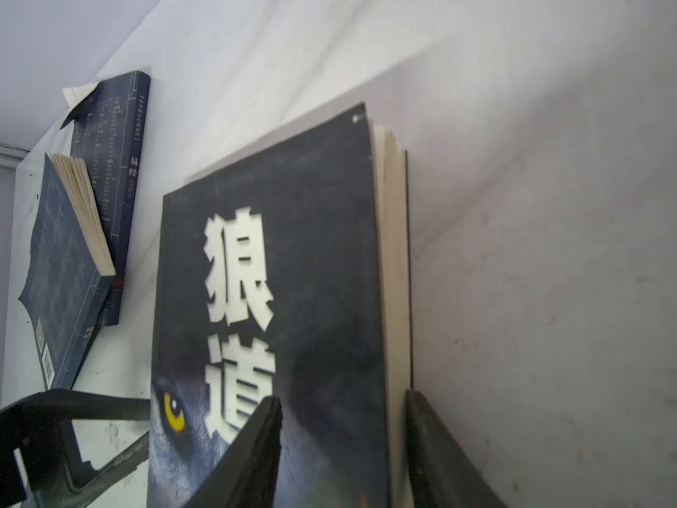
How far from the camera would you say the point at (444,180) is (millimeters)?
around 97 millimeters
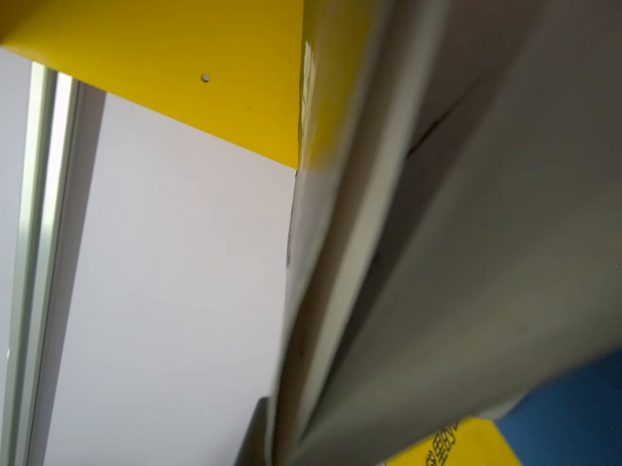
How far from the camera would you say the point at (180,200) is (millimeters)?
around 344 millimeters
